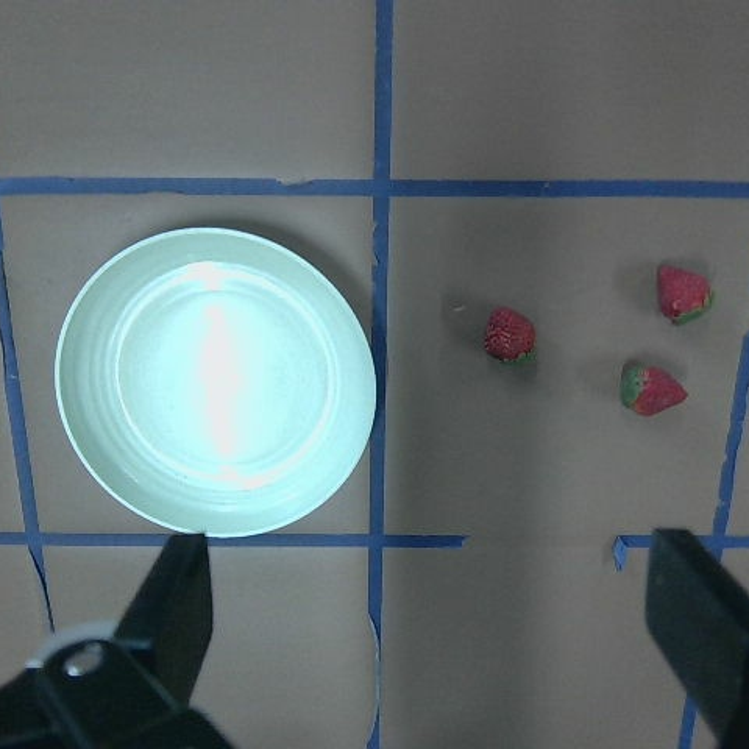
Query: Looking at the image, is the plate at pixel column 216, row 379 situated on the gripper's left or right?
Result: left
Query: What's the range from the camera to the plate? Report lengths in centimeters.
Result: 46.6cm
